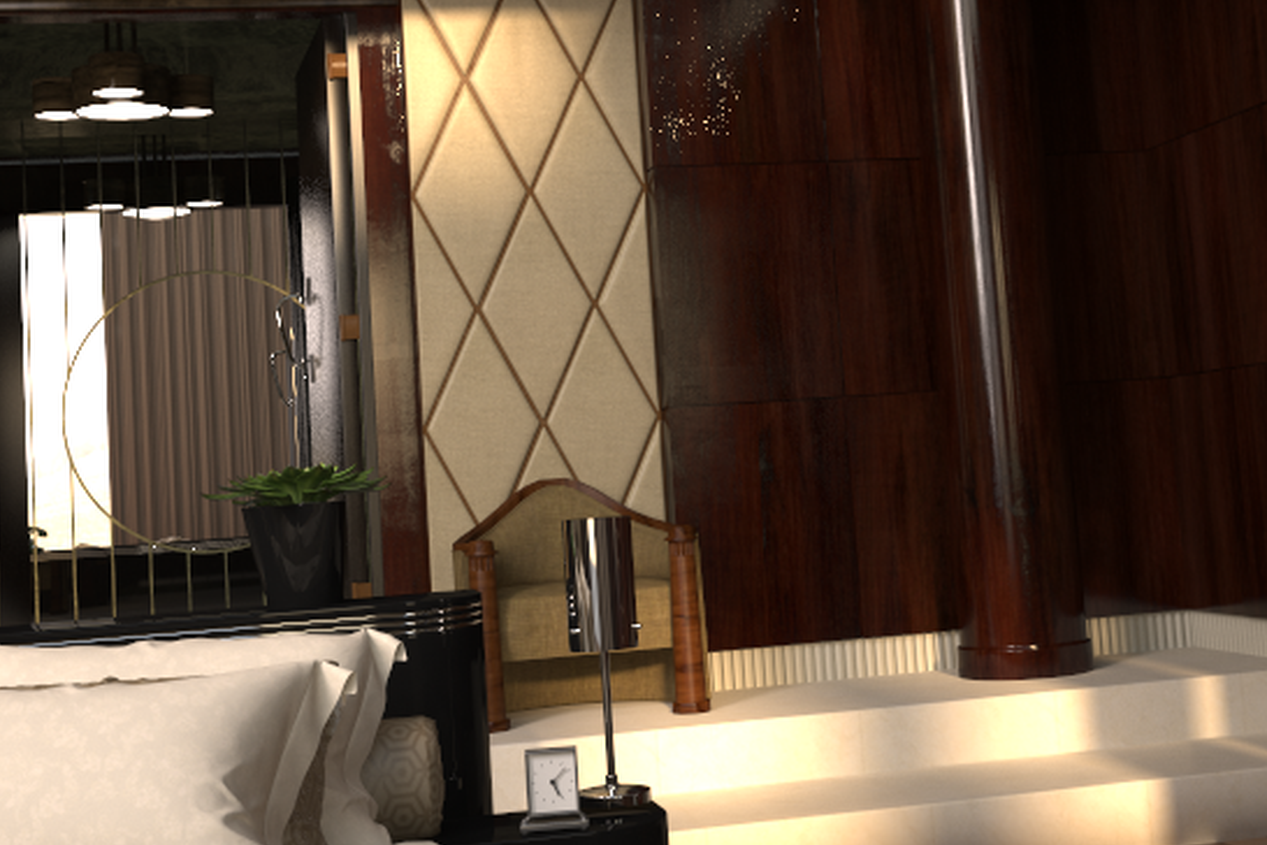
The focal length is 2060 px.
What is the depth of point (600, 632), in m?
2.777
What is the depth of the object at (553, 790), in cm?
267.2
